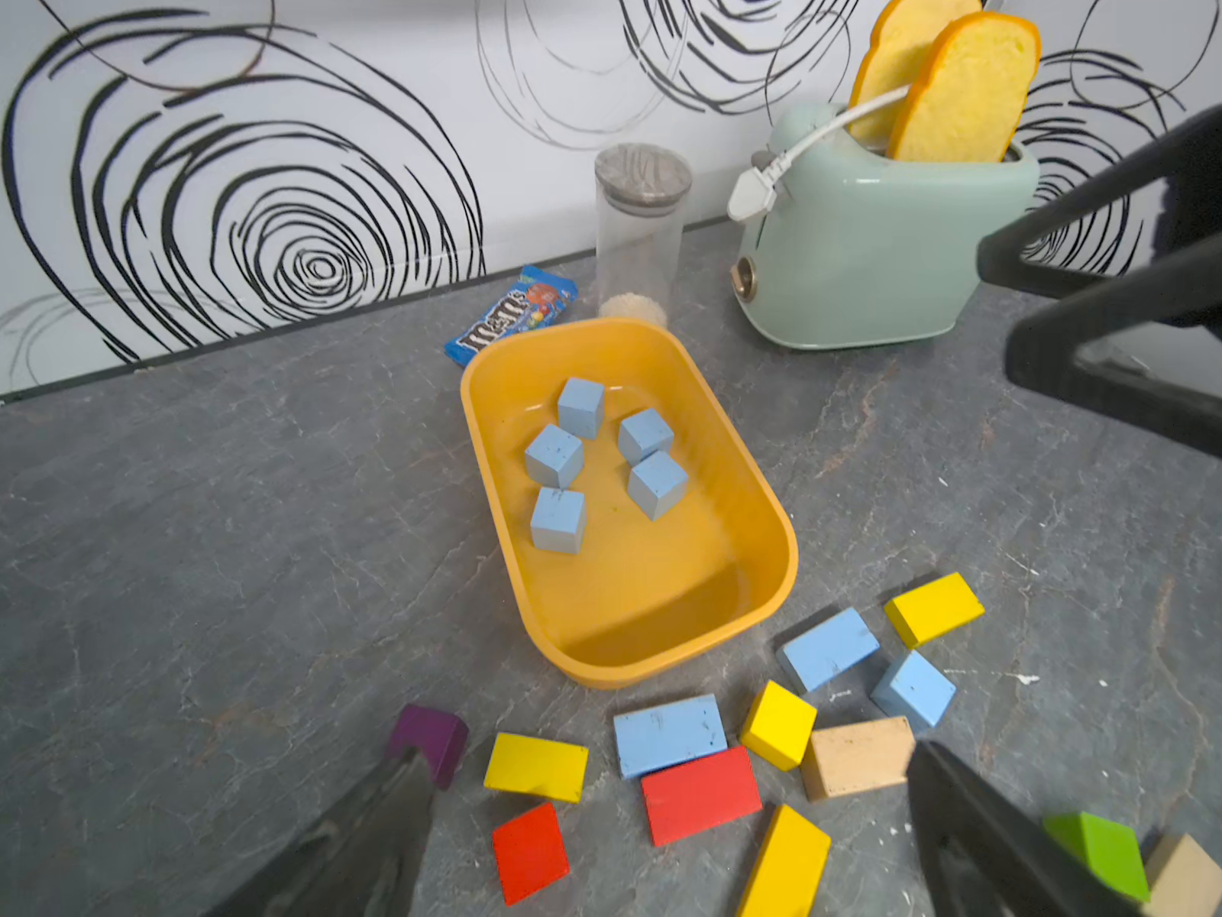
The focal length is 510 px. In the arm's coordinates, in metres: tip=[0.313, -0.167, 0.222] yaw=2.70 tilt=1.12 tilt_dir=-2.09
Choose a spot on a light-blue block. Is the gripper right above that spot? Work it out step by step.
Light-blue block: at (668, 733)
Going straight down, the gripper lands at: (607, 831)
Error right in the image ≈ 0.030 m
Error up in the image ≈ 0.042 m
Image right, in the arm's axes = (cos(yaw), sin(yaw)) = (cos(2.70), sin(2.70)) = (-0.904, 0.427)
Image up, in the arm's axes = (-sin(yaw), cos(yaw)) = (-0.427, -0.904)
Move = error right × image right + error up × image up = 0.030 × (-0.904, 0.427) + 0.042 × (-0.427, -0.904) = (-0.045, -0.025) m
Target = tip + move = (0.313, -0.167) + (-0.045, -0.025) = (0.268, -0.192) m
Length of the move = √((-0.045)² + (-0.025)²) = 0.051 m
Lined up (within 0.02 m)? 0.051 ≥ 0.02, so no
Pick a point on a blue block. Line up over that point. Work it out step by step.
Blue block: at (913, 692)
Going straight down, the gripper lands at: (607, 831)
Error right in the image ≈ 0.173 m
Error up in the image ≈ 0.062 m
Image right, in the arm's axes = (cos(yaw), sin(yaw)) = (cos(2.70), sin(2.70)) = (-0.904, 0.427)
Image up, in the arm's axes = (-sin(yaw), cos(yaw)) = (-0.427, -0.904)
Move = error right × image right + error up × image up = 0.173 × (-0.904, 0.427) + 0.062 × (-0.427, -0.904) = (-0.183, 0.018) m
Target = tip + move = (0.313, -0.167) + (-0.183, 0.018) = (0.130, -0.149) m
Length of the move = √((-0.183)² + 0.018²) = 0.184 m
Lined up before the move (within 0.02 m)? 0.184 ≥ 0.02, so no
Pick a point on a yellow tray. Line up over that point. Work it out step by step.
Yellow tray: at (664, 587)
Going straight down, the gripper lands at: (607, 831)
Error right in the image ≈ 0.030 m
Error up in the image ≈ 0.128 m
Image right, in the arm's axes = (cos(yaw), sin(yaw)) = (cos(2.70), sin(2.70)) = (-0.904, 0.427)
Image up, in the arm's axes = (-sin(yaw), cos(yaw)) = (-0.427, -0.904)
Move = error right × image right + error up × image up = 0.030 × (-0.904, 0.427) + 0.128 × (-0.427, -0.904) = (-0.082, -0.103) m
Target = tip + move = (0.313, -0.167) + (-0.082, -0.103) = (0.231, -0.270) m
Length of the move = √((-0.082)² + (-0.103)²) = 0.132 m
Lined up before the move (within 0.02 m)? 0.132 ≥ 0.02, so no
